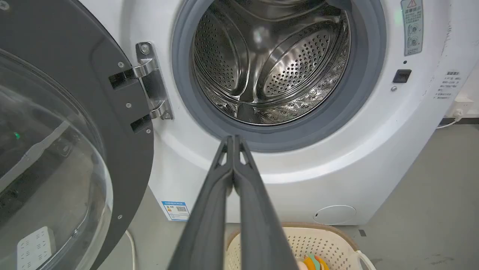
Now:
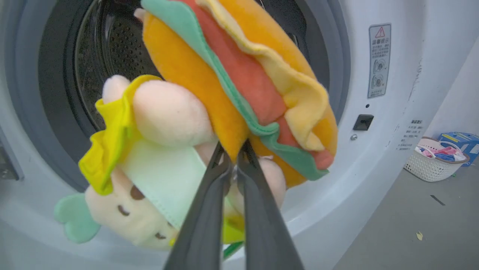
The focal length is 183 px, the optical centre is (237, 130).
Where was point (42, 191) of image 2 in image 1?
[185, 125]
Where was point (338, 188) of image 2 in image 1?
[381, 132]
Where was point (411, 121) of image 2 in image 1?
[447, 73]
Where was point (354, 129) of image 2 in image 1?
[393, 81]
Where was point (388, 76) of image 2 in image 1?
[423, 36]
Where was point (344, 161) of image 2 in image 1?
[386, 109]
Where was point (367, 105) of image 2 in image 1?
[405, 62]
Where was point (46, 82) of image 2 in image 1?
[191, 63]
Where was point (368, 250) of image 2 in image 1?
[424, 207]
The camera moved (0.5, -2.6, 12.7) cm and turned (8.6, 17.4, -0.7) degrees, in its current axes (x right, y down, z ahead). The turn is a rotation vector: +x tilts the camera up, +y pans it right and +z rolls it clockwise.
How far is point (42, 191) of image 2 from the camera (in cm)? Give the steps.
Match in image 1: (185, 125)
Lens distortion: too large to triangulate
Estimated depth ≈ 19.4 cm
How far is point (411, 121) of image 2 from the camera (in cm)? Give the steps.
Match in image 1: (447, 73)
Lens distortion: too large to triangulate
Estimated depth ≈ 22.2 cm
